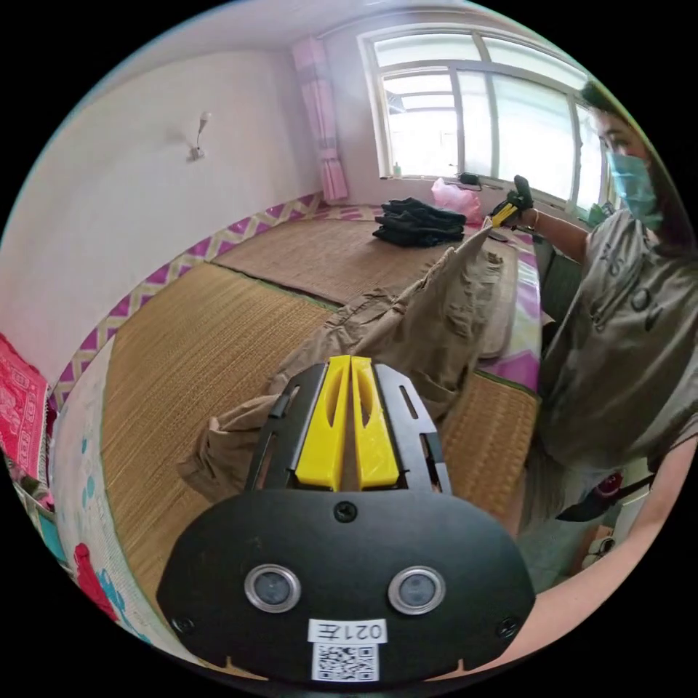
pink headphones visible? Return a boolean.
false

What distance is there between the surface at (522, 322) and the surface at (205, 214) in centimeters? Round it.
approximately 297 centimetres

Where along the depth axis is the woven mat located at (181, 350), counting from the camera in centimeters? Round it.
approximately 82 centimetres

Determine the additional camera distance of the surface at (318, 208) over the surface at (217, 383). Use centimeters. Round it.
approximately 216 centimetres

